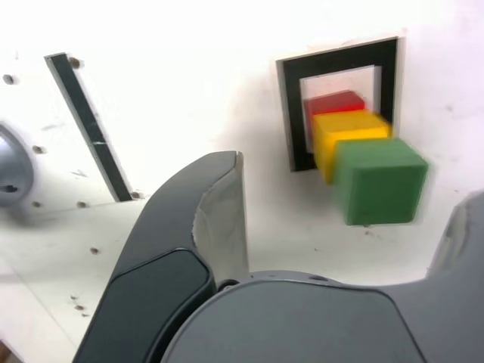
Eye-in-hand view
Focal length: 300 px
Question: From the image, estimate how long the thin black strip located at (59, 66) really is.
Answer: Approx. 0.149 metres.

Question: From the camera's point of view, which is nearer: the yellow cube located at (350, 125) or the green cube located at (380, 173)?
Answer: The green cube.

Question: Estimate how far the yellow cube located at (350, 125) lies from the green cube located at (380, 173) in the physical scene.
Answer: Approx. 0.050 metres.

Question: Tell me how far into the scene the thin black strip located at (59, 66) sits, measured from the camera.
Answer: Approx. 0.250 metres.

